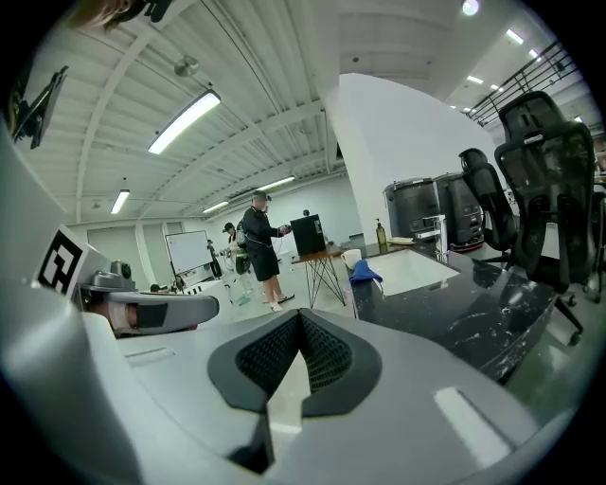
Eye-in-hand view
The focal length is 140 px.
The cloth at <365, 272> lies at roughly 1.7 feet from the camera.
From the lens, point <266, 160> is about 10.5 feet away.
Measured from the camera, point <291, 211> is 15.9 feet away.
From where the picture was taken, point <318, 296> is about 7.2 feet away.
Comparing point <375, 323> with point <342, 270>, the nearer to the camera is point <375, 323>.
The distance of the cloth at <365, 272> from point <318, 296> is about 6.1 feet.
